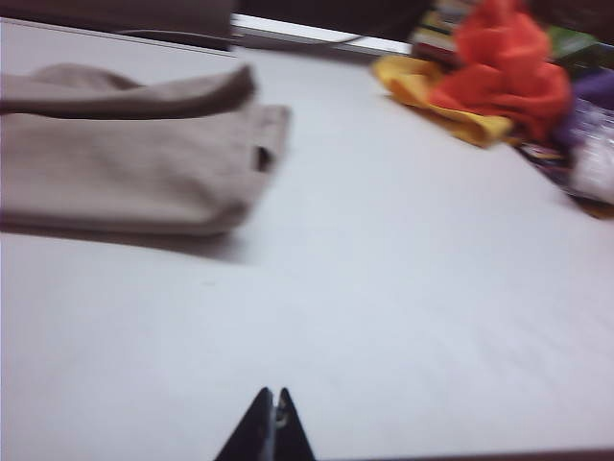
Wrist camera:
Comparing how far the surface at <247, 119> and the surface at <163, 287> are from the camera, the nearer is the surface at <163, 287>.
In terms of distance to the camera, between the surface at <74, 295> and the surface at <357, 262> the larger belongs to the surface at <357, 262>.
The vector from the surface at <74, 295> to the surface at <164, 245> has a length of 6.4 cm.
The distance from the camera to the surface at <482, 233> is 38.6 cm.
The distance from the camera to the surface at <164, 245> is 29.5 cm.
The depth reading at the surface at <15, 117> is 34.1 cm.
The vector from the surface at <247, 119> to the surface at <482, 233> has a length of 22.8 cm.
